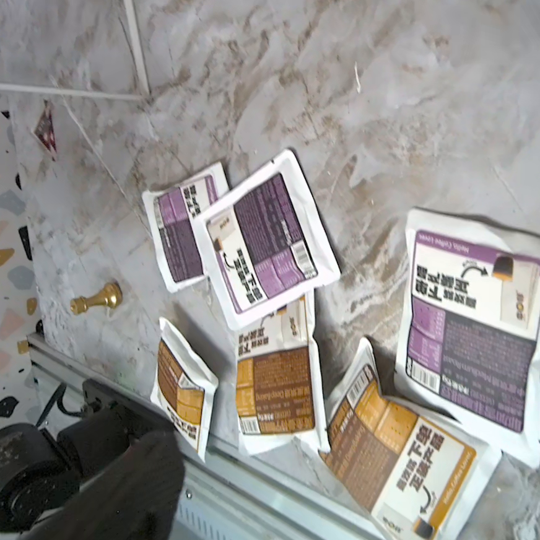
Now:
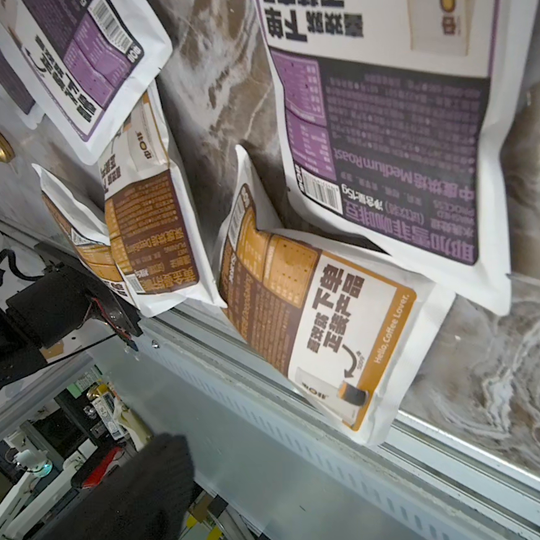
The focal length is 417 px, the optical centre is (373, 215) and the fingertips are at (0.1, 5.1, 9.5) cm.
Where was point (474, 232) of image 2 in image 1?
[522, 414]
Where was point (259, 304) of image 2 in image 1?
[364, 449]
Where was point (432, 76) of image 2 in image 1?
[509, 334]
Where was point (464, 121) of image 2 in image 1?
[523, 356]
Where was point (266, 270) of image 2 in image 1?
[379, 424]
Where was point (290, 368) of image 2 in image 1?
[376, 504]
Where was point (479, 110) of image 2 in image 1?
[530, 353]
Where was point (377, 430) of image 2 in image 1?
out of view
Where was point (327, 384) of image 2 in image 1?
[404, 519]
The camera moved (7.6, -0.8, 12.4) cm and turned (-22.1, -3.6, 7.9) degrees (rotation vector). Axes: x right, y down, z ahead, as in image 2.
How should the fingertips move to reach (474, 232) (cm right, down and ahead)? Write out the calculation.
Match in image 1: (522, 414)
Lens distortion: small
Corrected for the turn = (522, 414) rotated by (22.1, 3.6, -7.9) degrees = (551, 221)
Parallax in x = 551 - 474 = 77 px
Pixels from centre = 551 - 373 = 178 px
Depth = (focal length × move right - pixels from centre × move ahead) / parallax = (417 × 7.6 - 178 × 12.4) / 77 = (3169.2 - 2207.2) / 77 = 962 / 77 = 12.5 cm
Right of the camera = (x - centre x) × depth / focal length = (474 - 373) × 12.5 / 417 = 3.0 cm
Down from the camera = (y - centre y) × depth / focal length = (232 - 215) × 12.5 / 417 = 0.5 cm
From the fingertips = (right, down, depth) - fingertips = (3.0, 0.5, 12.5) - (0.1, 5.1, 9.5) = (2.9, -4.6, 3.0) cm
Would closing now pinch that exact spot? no
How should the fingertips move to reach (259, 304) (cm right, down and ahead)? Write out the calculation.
Match in image 1: (364, 449)
Lens distortion: small
Corrected for the turn = (364, 449) rotated by (22.1, 3.6, -7.9) degrees = (408, 266)
Parallax in x = 408 - 259 = 149 px
Pixels from centre = 408 - 373 = 35 px
Depth = (focal length × move right - pixels from centre × move ahead) / parallax = (417 × 7.6 - 35 × 12.4) / 149 = (3169.2 - 434) / 149 = 2735.2 / 149 = 18.4 cm
Right of the camera ≈ -5.0 cm
Down from the camera ≈ 3.7 cm
From the fingertips = (right, down, depth) - fingertips = (-5.0, 3.7, 18.4) - (0.1, 5.1, 9.5) = (-5.1, -1.4, 8.9) cm
Would closing now pinch that exact spot? no
